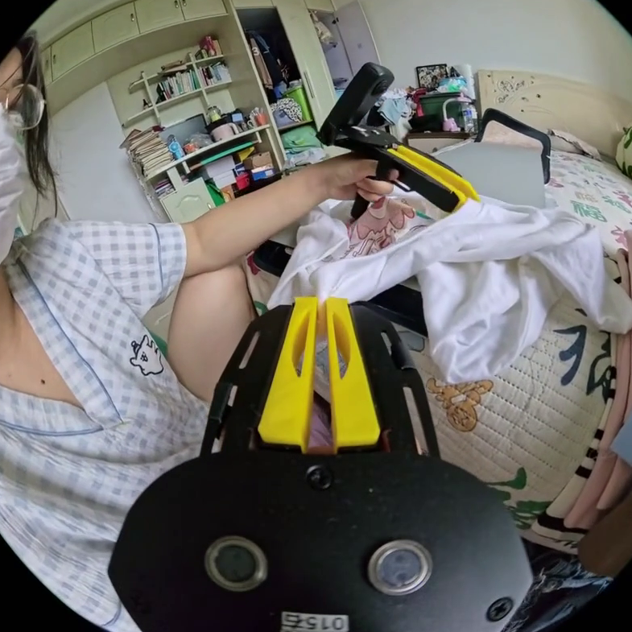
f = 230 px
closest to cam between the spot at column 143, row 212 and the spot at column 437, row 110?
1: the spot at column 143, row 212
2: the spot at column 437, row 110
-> 2: the spot at column 437, row 110
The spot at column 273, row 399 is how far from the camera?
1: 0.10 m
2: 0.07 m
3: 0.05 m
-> 2: 0.07 m
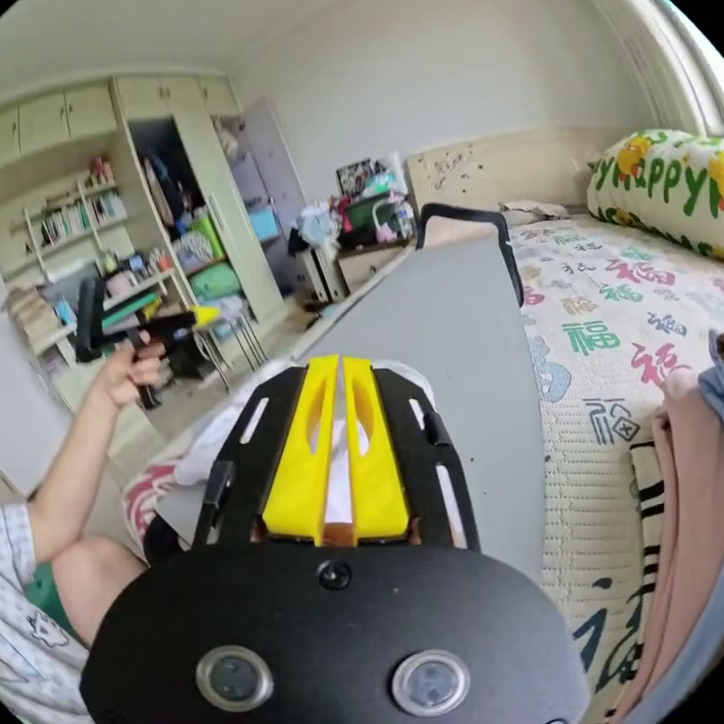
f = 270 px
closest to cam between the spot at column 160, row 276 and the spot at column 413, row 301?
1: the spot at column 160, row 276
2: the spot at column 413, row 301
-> 2: the spot at column 413, row 301
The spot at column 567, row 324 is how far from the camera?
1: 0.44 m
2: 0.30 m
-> 1: 0.44 m
